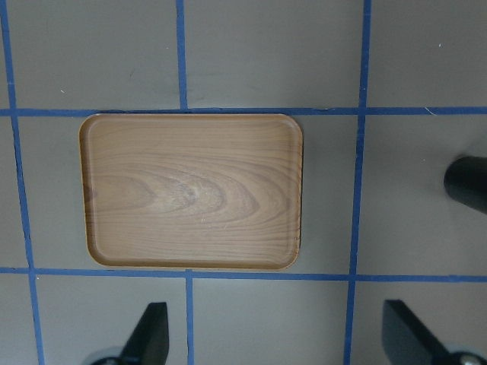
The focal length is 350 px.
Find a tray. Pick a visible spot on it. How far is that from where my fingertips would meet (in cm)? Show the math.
Where the fingertips would meet: at (272, 309), depth ≈ 16.0 cm
Tray: at (186, 190), depth ≈ 50.5 cm
Forward = object depth − fingertip depth = 50.5 − 16.0 = 34.5 cm
Right of the fingertips ≈ -9.8 cm
Down from the fingertips ≈ -4.6 cm
Total distance = √(forward² + right² + down²) = √(34.5² + (-9.8)² + (-4.6)²) = 36.2 cm
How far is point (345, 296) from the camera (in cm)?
52.6
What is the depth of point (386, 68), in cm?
46.5
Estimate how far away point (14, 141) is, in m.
0.50
